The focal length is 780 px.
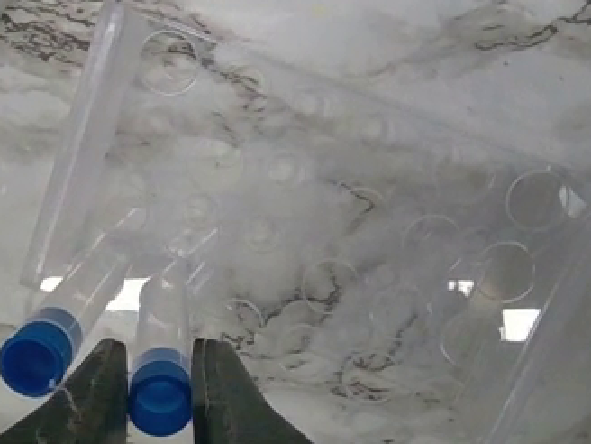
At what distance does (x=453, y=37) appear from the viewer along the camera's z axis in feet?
0.717

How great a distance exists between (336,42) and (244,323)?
8.5cm

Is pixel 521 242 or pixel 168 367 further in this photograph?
pixel 521 242

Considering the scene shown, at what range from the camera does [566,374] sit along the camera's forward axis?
0.240 metres

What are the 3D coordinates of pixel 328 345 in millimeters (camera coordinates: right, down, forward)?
(9, 37, 236)

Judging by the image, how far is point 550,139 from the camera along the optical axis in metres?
0.225

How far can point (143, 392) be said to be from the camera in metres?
0.126

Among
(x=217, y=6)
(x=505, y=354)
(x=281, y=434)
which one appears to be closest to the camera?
(x=281, y=434)

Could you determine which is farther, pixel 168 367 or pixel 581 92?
pixel 581 92

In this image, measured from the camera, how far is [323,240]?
22.9cm

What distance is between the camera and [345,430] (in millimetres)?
242

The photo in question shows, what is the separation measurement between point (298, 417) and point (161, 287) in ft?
0.193

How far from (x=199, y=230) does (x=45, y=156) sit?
0.050 meters

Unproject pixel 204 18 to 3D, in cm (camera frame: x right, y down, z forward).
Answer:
(-2.6, -5.6, 21.6)

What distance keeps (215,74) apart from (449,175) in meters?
0.071

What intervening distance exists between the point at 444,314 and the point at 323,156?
0.193 ft

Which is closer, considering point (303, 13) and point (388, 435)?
point (303, 13)

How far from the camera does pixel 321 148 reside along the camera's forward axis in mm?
224

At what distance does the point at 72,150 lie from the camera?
223 millimetres

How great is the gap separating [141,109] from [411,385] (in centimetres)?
11.5

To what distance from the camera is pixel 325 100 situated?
0.221 meters

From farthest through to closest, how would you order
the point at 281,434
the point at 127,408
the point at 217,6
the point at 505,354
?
the point at 505,354, the point at 217,6, the point at 127,408, the point at 281,434

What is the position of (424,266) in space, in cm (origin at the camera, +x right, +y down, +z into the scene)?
(3.6, 1.3, 23.1)
